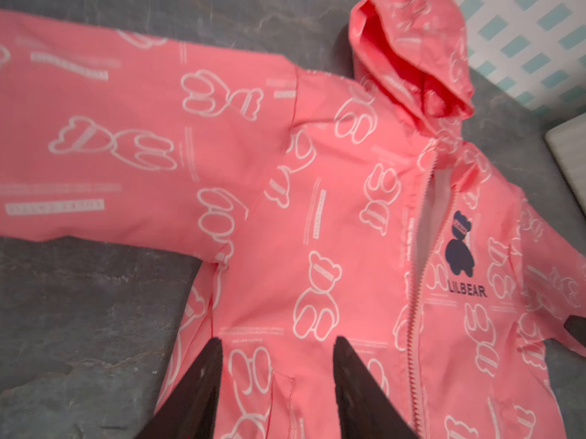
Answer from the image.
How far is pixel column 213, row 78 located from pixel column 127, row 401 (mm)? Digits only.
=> 224
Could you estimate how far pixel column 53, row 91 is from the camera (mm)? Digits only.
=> 142
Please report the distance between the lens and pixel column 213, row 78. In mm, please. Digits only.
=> 202
